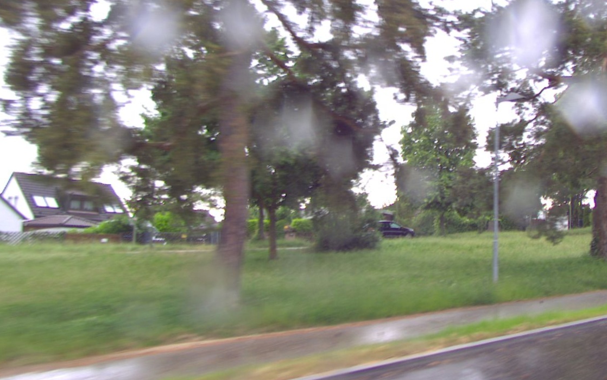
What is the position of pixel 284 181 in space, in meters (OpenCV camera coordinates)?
(-0.67, -0.29, 20.52)

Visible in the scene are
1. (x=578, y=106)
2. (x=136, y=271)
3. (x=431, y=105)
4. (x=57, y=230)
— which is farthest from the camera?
(x=57, y=230)

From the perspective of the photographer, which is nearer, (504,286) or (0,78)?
(0,78)

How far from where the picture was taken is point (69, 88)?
8.85 meters

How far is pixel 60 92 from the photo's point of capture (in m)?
8.73

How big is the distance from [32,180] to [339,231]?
712 inches

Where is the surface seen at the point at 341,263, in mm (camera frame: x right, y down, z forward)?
(1322, 2393, 17995)

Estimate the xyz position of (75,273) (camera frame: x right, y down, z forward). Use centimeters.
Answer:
(-615, 220, 1546)

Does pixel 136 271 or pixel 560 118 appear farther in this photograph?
pixel 136 271

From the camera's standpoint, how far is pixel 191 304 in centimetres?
940

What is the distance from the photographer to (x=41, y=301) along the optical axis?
1049 centimetres

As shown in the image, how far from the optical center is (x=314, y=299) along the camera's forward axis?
1007cm

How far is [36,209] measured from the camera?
5053 centimetres

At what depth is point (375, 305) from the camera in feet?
31.0

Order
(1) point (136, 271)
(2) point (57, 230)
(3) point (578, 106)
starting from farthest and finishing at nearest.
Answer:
(2) point (57, 230) > (1) point (136, 271) > (3) point (578, 106)

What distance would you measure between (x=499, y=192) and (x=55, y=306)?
31.8 feet

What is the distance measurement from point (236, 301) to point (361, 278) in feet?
18.6

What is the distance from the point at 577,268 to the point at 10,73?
47.7ft

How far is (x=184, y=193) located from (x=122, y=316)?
14.3ft

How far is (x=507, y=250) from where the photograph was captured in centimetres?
2332

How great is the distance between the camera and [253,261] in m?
20.5

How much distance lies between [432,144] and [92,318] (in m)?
30.1

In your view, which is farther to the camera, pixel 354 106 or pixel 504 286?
pixel 354 106
